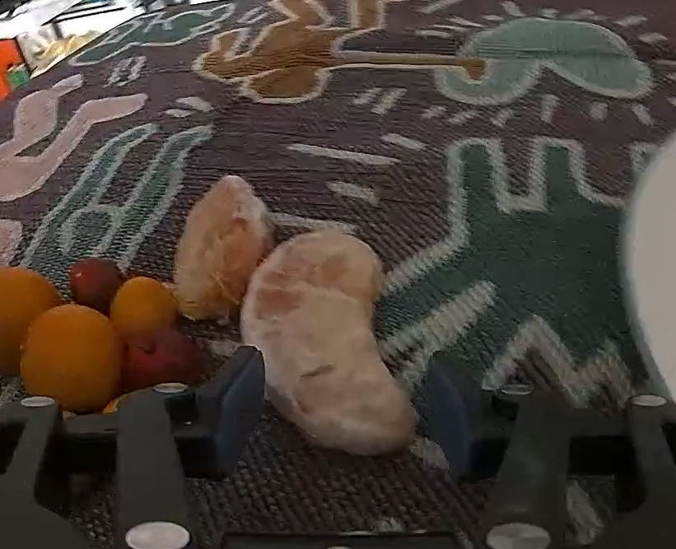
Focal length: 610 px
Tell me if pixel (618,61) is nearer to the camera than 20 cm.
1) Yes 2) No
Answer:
2)
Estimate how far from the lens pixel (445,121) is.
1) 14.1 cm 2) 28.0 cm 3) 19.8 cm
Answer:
2)
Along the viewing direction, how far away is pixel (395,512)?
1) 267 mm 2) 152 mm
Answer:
2)
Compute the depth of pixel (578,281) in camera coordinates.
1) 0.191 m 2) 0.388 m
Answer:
1)
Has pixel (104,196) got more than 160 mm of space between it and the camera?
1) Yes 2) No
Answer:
1)
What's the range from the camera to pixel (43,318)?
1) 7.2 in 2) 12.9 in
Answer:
1)
